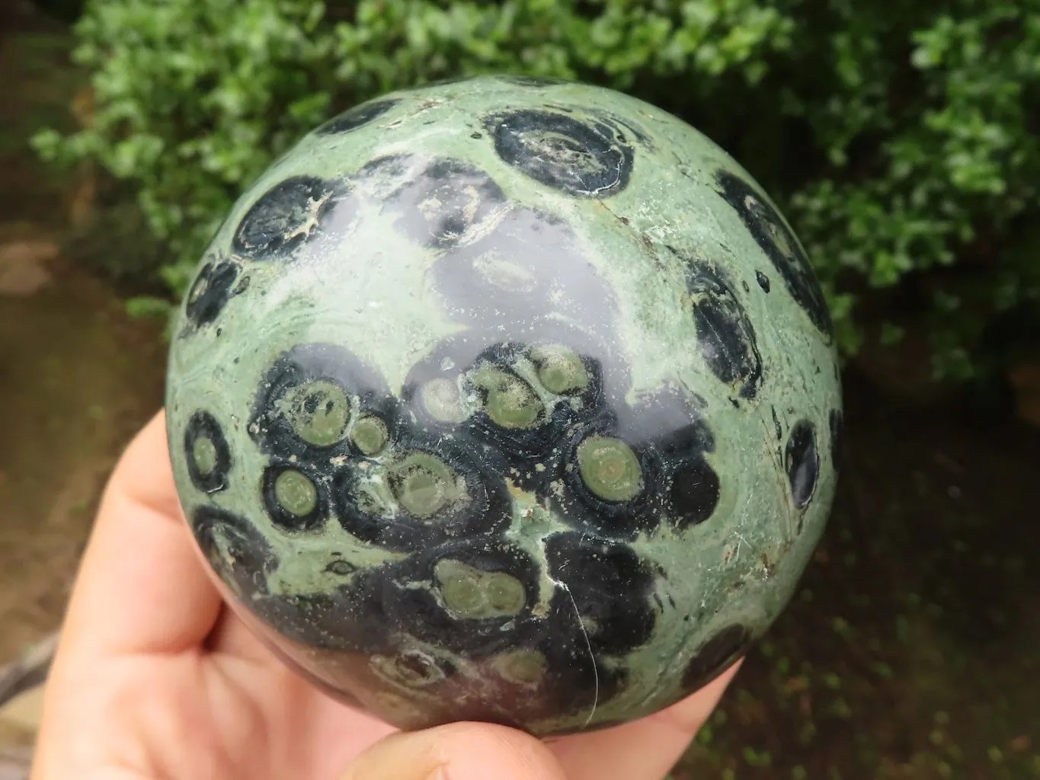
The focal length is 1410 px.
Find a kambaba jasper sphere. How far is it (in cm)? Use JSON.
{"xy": [504, 404], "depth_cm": 17.8}
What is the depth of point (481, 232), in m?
0.184
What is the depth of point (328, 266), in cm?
18.6
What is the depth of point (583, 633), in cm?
18.4
